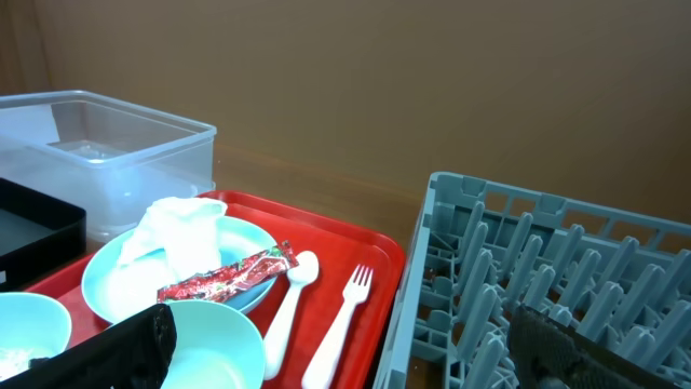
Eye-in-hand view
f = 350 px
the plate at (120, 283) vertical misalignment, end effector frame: 15.2 cm down
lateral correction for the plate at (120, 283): left
